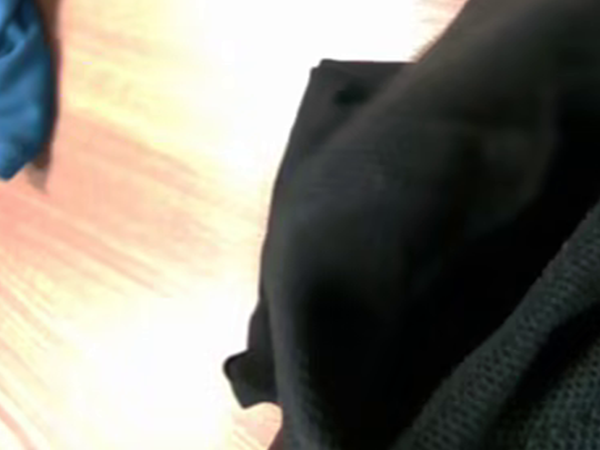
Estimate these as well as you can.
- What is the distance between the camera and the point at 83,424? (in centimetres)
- Somewhere near 36.6 centimetres.
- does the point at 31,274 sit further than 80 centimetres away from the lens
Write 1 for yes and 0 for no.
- 0
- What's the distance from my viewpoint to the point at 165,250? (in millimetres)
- 318 millimetres, roughly.
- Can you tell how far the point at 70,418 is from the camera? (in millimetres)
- I'd say 373 millimetres.
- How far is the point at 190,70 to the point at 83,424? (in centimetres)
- Roughly 24.4 centimetres.
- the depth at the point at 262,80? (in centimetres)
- About 27.6 centimetres.
